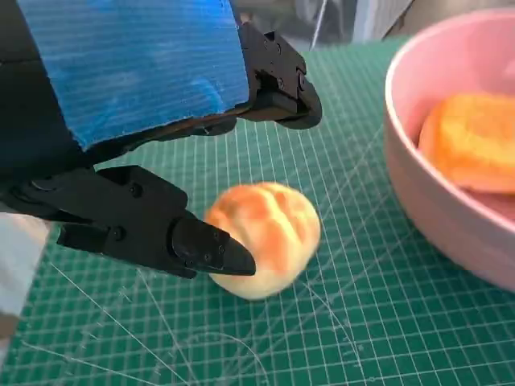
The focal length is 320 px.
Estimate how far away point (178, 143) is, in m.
0.292
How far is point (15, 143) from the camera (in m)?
0.050
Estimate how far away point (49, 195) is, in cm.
6.6
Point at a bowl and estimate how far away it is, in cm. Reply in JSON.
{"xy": [463, 52], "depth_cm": 22.1}
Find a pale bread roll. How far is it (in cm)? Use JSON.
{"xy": [269, 216], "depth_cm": 17.7}
